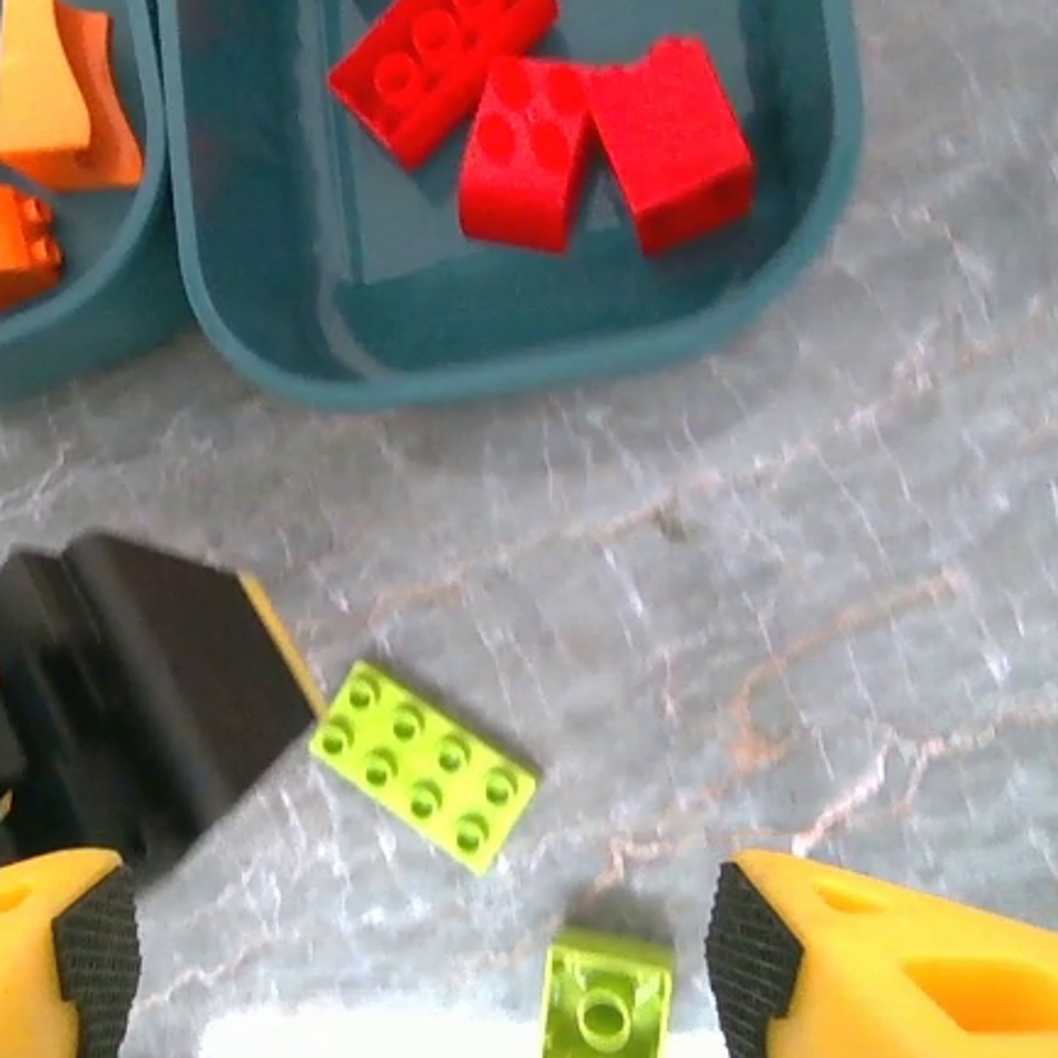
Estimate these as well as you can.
What gripper opening do I need for the red lego at column 665, row 120?

The red lego at column 665, row 120 measures 3 cm across.

The red lego at column 665, row 120 length?

Physically, the red lego at column 665, row 120 is about 5 cm in length.

How far off is the red lego at column 665, row 120 from the dark teal tub at column 340, row 284?

As the crow flies, the dark teal tub at column 340, row 284 to the red lego at column 665, row 120 is 11 cm.

